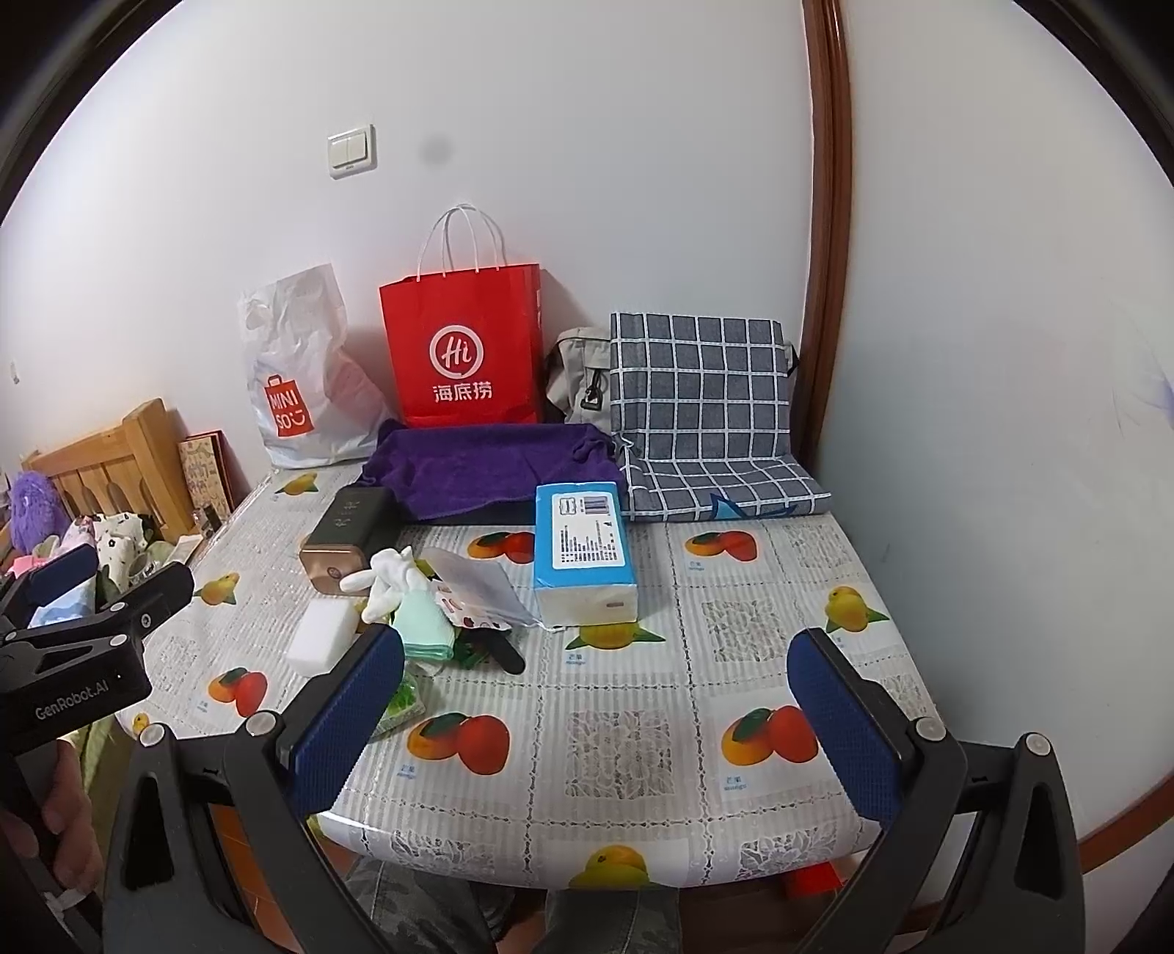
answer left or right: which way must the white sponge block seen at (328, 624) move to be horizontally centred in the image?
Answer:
Right
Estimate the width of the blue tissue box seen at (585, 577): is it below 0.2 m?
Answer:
Yes
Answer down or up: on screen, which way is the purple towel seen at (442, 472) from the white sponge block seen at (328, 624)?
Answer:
Up
